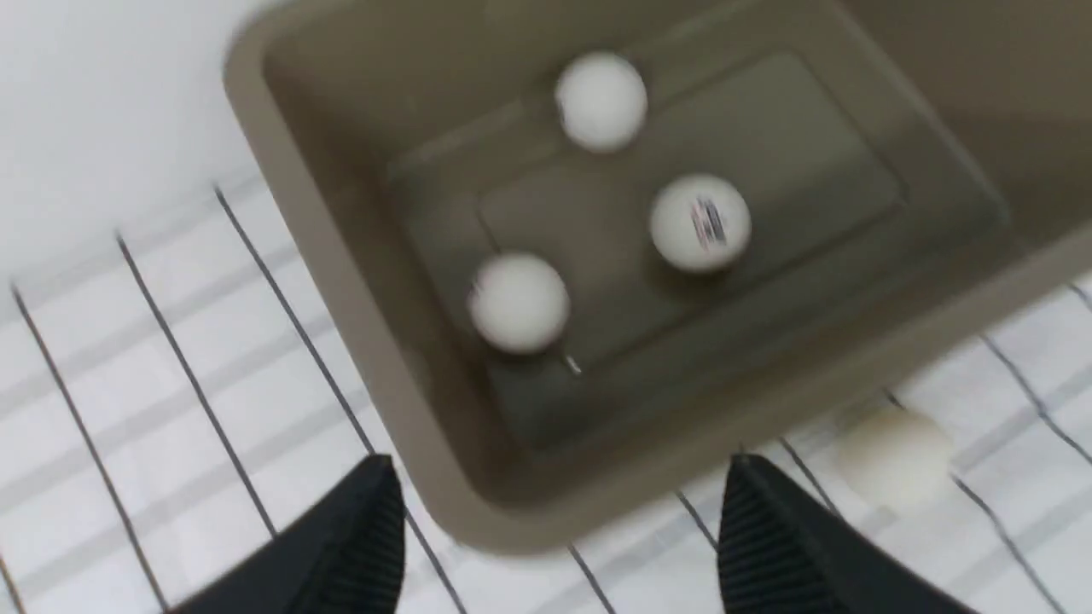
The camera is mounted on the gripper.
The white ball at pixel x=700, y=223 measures 0.042 m across.
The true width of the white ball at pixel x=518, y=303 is 0.039 m.
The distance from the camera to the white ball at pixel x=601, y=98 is 0.330 m.
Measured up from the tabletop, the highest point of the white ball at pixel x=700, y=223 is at 0.032 m.
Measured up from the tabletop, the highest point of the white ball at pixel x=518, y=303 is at 0.033 m.
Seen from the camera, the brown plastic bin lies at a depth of 0.354 m.
